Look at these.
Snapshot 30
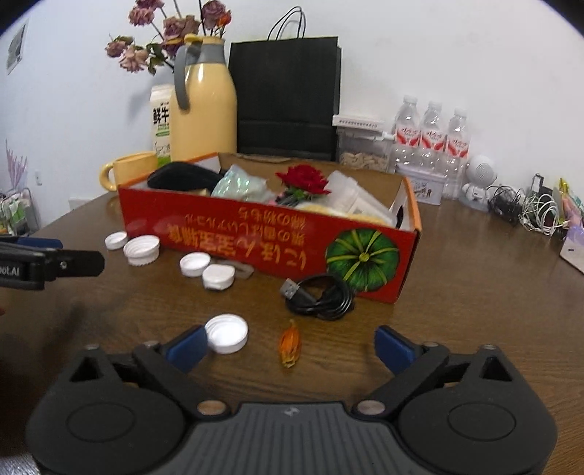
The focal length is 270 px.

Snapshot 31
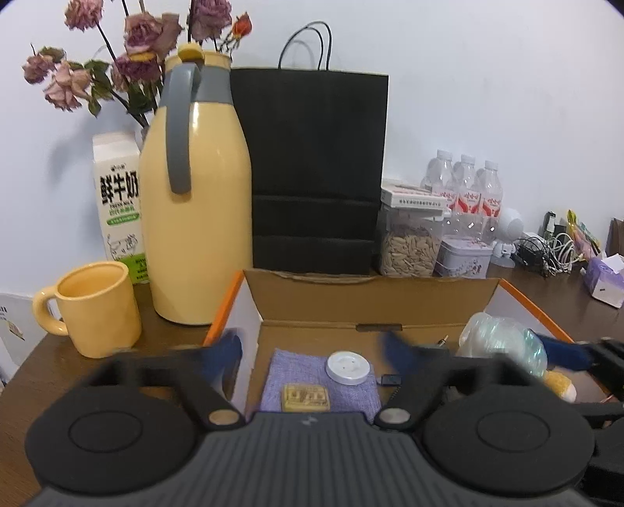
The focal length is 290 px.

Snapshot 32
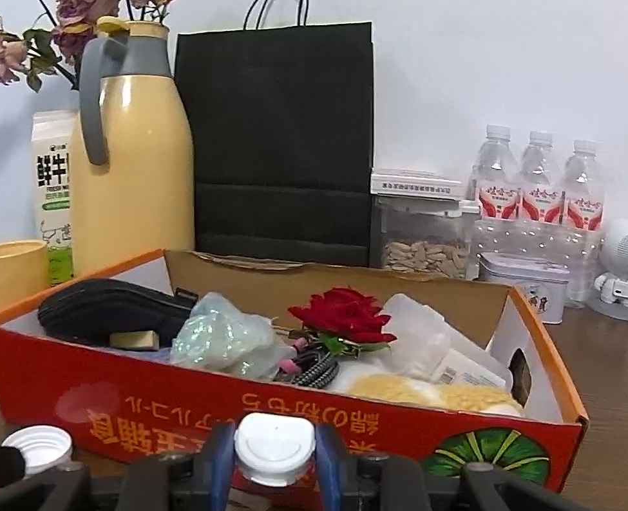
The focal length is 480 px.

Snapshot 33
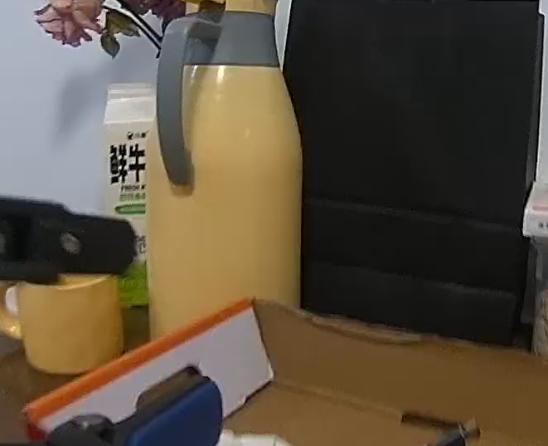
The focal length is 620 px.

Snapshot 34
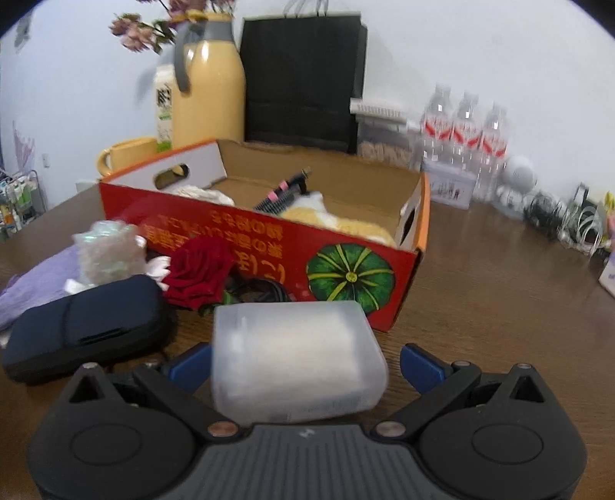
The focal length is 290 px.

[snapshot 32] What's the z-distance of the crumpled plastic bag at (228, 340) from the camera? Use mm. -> It's 239 mm away.
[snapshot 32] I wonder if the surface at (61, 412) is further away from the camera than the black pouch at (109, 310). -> No
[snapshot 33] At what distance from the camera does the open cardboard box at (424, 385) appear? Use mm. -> It's about 418 mm away.
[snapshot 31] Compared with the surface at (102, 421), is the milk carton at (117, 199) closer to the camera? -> No
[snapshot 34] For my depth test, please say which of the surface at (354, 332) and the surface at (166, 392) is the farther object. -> The surface at (354, 332) is the more distant one.
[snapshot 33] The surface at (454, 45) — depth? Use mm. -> Depth: 514 mm.
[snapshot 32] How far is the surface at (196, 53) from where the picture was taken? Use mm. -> Maybe 562 mm.
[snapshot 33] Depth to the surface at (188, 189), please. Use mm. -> I'd estimate 486 mm.
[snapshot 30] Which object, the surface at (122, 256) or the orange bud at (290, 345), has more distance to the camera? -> Looks like the surface at (122, 256).
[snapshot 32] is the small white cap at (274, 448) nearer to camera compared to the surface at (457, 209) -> Yes
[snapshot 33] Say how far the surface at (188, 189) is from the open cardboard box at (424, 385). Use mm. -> approx 234 mm
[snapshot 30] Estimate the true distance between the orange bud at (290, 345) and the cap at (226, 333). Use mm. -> Straight line: 44 mm.
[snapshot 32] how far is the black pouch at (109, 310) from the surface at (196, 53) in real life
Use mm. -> That's roughly 404 mm.
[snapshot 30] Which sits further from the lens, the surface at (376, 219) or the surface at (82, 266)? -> The surface at (376, 219) is further away.
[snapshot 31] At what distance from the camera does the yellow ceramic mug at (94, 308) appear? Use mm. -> Looks like 224 mm.
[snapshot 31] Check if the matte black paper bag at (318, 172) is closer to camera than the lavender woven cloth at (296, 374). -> No
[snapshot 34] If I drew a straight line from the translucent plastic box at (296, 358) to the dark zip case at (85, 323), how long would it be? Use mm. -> Straight line: 137 mm.
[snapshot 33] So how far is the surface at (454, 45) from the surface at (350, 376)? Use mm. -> Roughly 298 mm.
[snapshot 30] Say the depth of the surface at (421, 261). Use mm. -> 294 mm.
